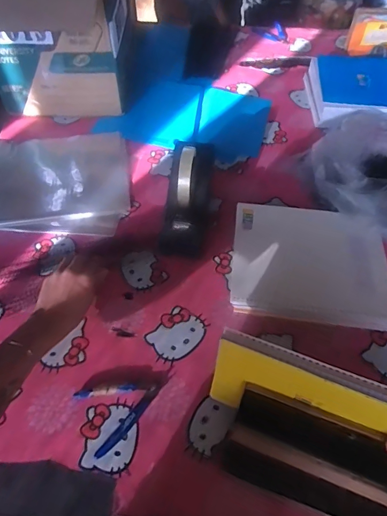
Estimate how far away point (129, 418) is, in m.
0.53
